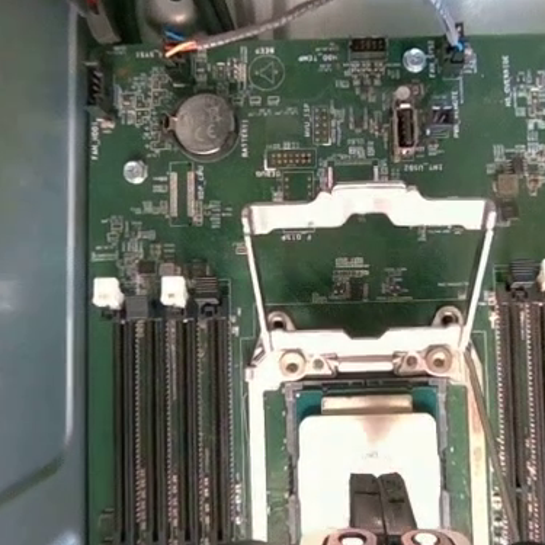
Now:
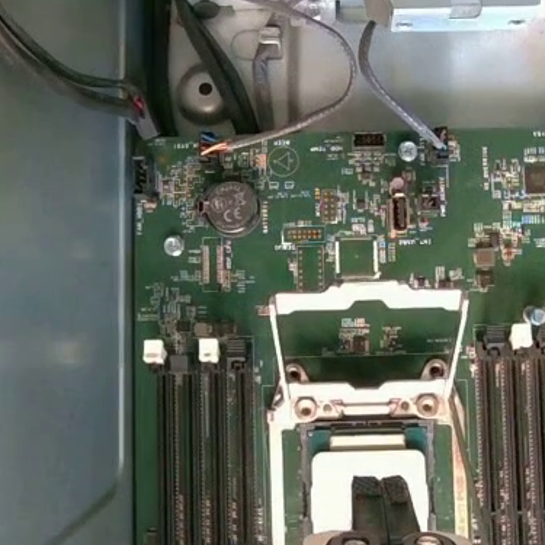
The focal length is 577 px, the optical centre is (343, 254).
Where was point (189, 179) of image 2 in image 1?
[155, 94]
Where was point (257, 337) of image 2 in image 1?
[235, 281]
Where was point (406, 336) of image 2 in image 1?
[412, 279]
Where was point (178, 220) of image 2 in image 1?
[140, 142]
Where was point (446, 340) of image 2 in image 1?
[461, 284]
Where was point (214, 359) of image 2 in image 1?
[180, 302]
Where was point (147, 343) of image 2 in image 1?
[99, 282]
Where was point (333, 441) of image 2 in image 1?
[325, 403]
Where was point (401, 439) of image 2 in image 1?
[407, 401]
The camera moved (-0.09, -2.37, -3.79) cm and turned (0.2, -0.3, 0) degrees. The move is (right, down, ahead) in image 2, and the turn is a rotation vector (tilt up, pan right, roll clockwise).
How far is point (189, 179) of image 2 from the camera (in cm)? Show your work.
In image 1: (155, 94)
Lens distortion: small
With the camera's turn undone = (155, 94) rotated by (-0.2, 0.3, 0) degrees = (159, 96)
Disparity in y = 96 − 179 = -83 px
Pixels from centre = 96 − 254 = -158 px
Depth = (focal length × move down − pixels from centre × move ahead) / disparity = (577 × (-2.37) − (-158) × (-3.79)) / (-83) = (-1367.49 − 598.82) / (-83) = -1966.31 / (-83) = 23.7 cm
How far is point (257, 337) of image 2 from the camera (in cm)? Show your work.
In image 1: (235, 281)
Lens distortion: small
With the camera's turn undone = (235, 281) rotated by (-0.2, 0.3, 0) degrees = (238, 283)
Disparity in y = 283 − 337 = -54 px
Pixels from centre = 283 − 254 = 29 px
Depth = (focal length × move down − pixels from centre × move ahead) / disparity = (577 × (-2.37) − 29 × (-3.79)) / (-54) = (-1367.49 − (-109.91)) / (-54) = -1257.58 / (-54) = 23.3 cm
